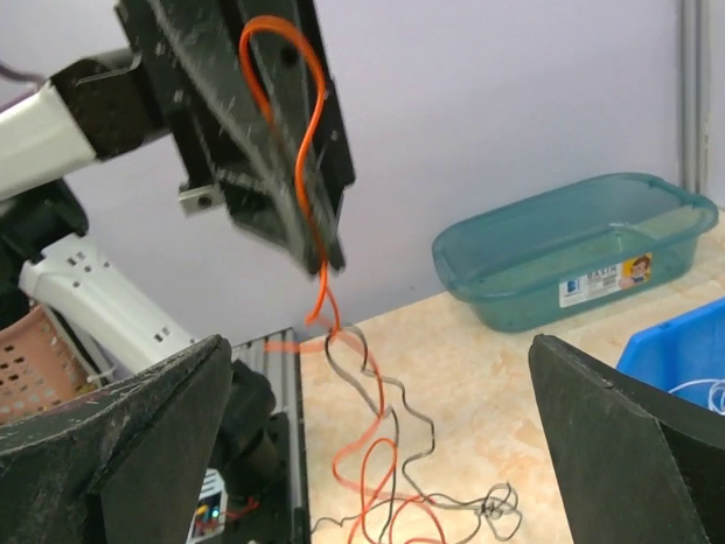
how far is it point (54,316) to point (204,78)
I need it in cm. My estimate is 75.4 cm.
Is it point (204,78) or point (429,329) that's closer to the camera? Point (204,78).
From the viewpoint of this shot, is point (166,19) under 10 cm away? No.
